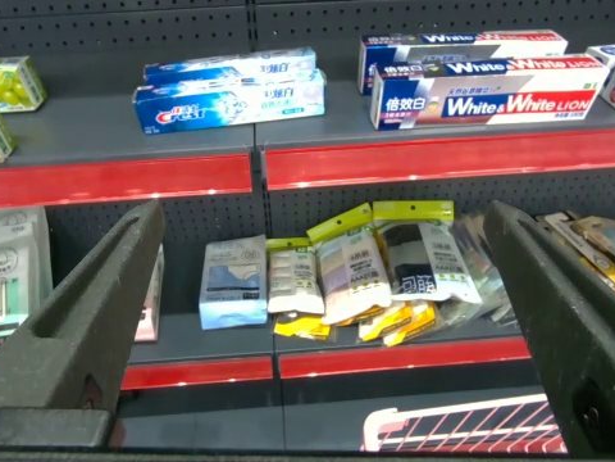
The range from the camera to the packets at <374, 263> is 0.777 metres.
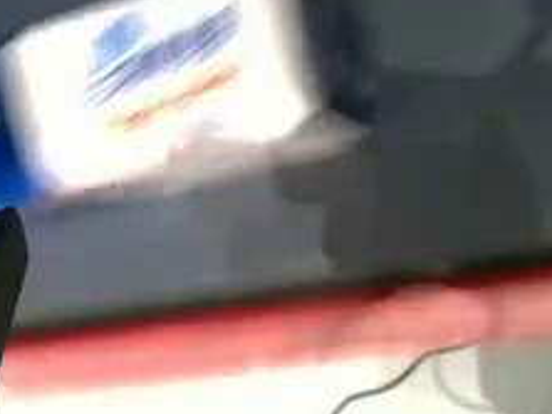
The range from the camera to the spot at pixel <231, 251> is 0.246 metres.
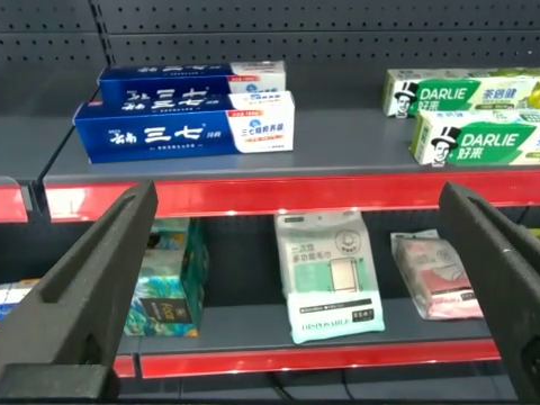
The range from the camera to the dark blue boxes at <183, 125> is 0.394 metres.
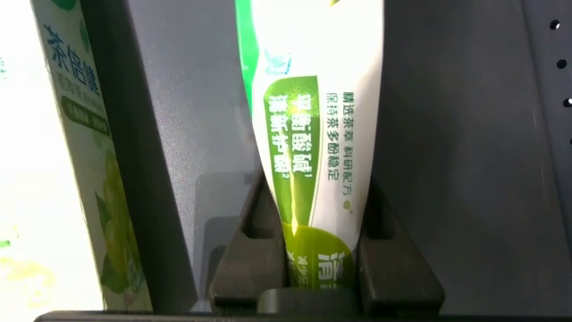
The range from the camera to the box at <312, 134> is 0.065 metres.
